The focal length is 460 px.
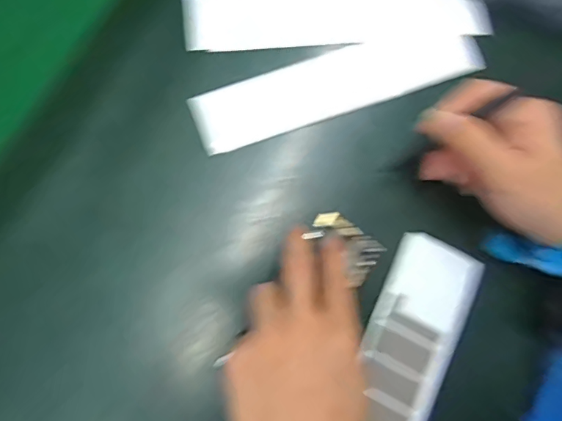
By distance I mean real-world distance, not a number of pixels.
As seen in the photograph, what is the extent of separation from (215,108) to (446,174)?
16.8 cm

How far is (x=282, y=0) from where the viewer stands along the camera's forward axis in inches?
14.01

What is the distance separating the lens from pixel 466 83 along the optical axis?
302mm

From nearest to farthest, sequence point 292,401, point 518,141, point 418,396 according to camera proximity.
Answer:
point 292,401 → point 518,141 → point 418,396

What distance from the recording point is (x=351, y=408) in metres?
0.25

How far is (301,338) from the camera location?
0.839ft

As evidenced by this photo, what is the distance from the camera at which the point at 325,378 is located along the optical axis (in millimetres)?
248

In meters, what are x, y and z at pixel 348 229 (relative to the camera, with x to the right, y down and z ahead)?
(0.046, 0.012, 0.332)

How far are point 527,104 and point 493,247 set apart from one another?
10.0 centimetres

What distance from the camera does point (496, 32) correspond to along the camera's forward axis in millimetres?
383

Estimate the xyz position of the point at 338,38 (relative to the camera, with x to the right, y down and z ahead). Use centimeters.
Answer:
(4.6, -13.9, 36.1)

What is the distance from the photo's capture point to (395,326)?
32.7 centimetres

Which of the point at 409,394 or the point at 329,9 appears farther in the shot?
the point at 329,9

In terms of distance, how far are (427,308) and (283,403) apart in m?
0.14

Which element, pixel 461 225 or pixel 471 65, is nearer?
pixel 461 225

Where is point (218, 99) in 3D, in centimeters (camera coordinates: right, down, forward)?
(-4.8, -8.5, 33.9)

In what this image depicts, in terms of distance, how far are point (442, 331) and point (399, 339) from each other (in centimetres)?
2.9

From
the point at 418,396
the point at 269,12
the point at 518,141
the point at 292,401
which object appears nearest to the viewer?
the point at 292,401

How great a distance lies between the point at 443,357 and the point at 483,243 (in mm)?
81

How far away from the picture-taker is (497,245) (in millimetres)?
332

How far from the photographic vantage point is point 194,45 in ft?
1.14

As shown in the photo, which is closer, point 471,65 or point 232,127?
point 232,127

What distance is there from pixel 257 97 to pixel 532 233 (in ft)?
0.67
